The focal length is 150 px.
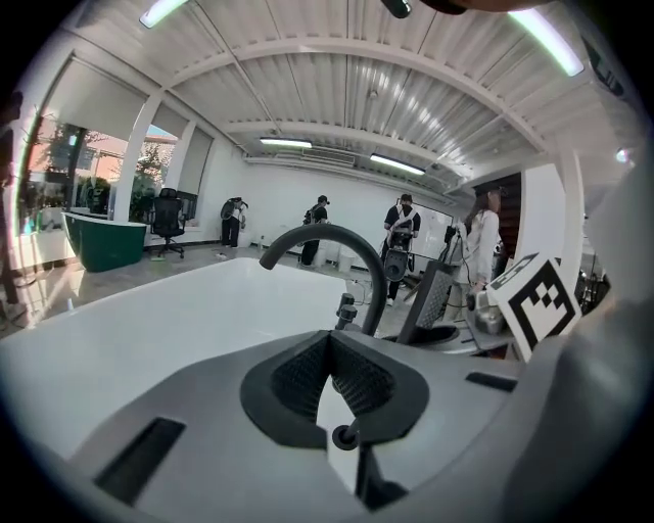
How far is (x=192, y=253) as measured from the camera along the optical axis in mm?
2474

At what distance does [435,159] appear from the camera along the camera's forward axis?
2.267m

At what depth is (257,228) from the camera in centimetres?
425.1

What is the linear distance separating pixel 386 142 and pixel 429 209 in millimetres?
1473

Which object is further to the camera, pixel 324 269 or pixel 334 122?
pixel 324 269

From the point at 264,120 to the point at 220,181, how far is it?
1850 mm

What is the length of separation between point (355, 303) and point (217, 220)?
12.842 feet

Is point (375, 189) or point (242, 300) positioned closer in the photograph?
point (242, 300)

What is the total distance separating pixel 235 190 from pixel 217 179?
74.0 cm

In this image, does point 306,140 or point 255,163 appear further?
point 255,163

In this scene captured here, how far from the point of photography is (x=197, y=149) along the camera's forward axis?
2.351 metres

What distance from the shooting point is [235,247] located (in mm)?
3714

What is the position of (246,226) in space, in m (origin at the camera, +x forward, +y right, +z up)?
(4.250, -2.364, 0.908)

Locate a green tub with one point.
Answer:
(98, 245)

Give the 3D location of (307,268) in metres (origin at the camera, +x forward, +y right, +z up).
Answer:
(3.363, -0.427, -0.250)

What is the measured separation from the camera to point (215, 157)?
2810 mm

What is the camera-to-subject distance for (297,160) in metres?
3.605

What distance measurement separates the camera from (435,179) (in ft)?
9.611
